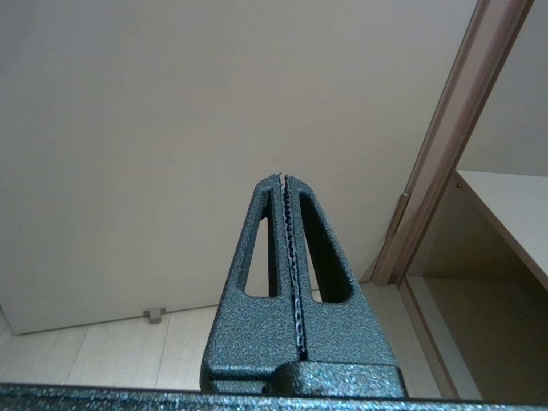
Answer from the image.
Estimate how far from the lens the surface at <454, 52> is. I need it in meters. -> It's roughly 0.662 meters from the lens.
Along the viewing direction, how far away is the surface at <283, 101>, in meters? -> It's 0.646 meters away.
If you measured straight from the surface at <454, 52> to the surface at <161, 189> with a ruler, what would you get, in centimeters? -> That's roughly 58.5 centimeters.
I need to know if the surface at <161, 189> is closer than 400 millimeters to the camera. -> No.
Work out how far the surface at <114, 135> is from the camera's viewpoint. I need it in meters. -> The surface at <114, 135> sits about 0.613 meters away.
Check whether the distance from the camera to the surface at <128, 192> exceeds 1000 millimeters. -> No.
